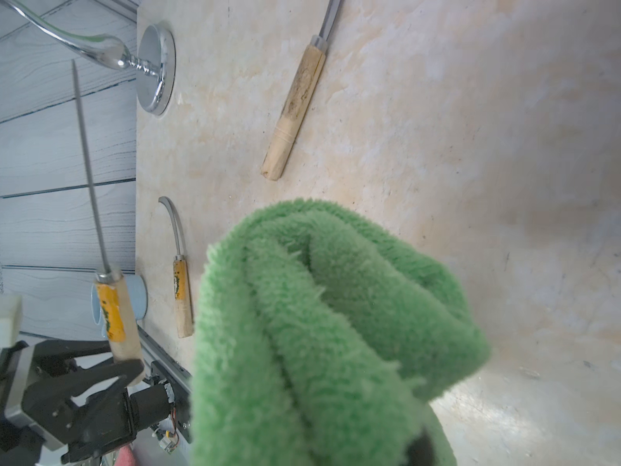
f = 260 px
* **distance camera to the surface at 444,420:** 19.1 cm
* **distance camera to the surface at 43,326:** 58.0 cm
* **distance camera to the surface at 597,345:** 13.7 cm
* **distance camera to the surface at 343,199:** 25.4 cm
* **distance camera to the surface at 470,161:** 18.2 cm
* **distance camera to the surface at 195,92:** 45.7 cm
